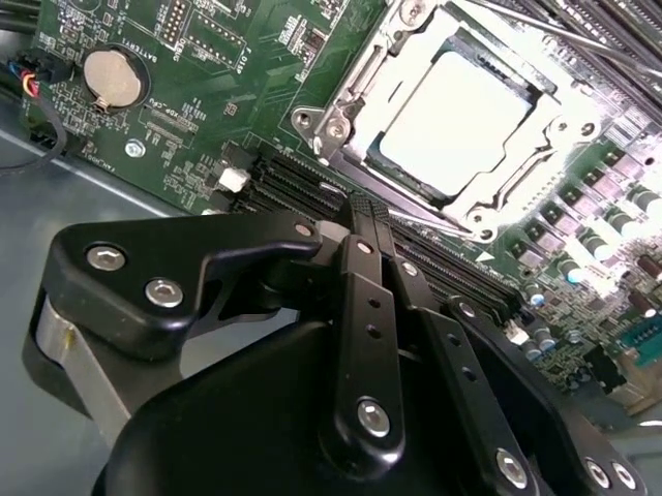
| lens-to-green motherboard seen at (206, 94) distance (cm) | 15.4 |
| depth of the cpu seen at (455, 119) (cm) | 14.8 |
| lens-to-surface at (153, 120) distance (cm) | 16.0 |
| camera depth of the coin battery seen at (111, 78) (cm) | 14.6 |
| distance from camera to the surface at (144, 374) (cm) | 6.8 |
